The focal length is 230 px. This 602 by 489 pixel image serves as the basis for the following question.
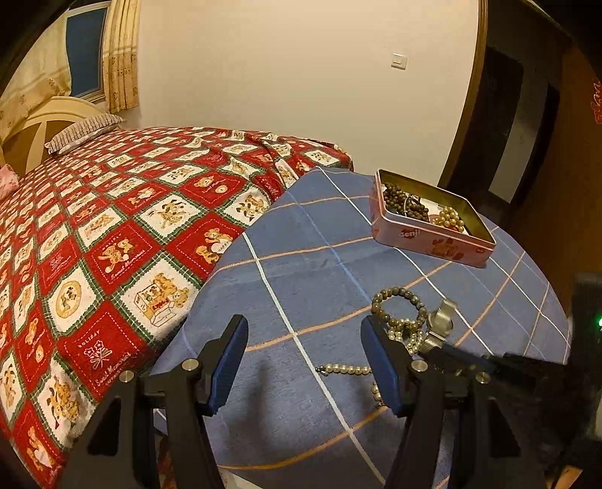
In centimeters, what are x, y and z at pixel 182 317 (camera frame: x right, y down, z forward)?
(-12.0, 5.8, 20.4)

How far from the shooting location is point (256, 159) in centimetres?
42.9

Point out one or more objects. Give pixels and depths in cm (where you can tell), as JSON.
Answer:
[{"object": "dark doorway", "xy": [519, 131]}, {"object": "tin", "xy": [432, 240], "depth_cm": 27.4}, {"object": "bracelet", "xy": [395, 296]}, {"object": "red teddy-bear quilt", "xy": [112, 225], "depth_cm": 24.7}]

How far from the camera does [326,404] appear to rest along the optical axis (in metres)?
0.139

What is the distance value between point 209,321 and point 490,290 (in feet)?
1.158

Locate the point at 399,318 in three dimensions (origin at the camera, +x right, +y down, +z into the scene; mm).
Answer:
(95, 58, 210)

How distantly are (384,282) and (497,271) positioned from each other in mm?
236

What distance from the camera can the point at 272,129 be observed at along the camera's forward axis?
1469mm

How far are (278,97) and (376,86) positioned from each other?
26.11 inches

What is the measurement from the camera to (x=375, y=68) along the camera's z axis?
37.92 inches

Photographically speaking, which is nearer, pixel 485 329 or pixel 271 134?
pixel 485 329

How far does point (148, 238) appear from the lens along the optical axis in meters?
0.245

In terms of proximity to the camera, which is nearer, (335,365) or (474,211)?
(335,365)

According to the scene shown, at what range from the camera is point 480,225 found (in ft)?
1.006

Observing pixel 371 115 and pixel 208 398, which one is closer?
pixel 208 398

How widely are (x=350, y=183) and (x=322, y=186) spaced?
0.066 m

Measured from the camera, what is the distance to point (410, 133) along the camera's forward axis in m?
1.142

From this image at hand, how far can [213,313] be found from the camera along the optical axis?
0.180 meters
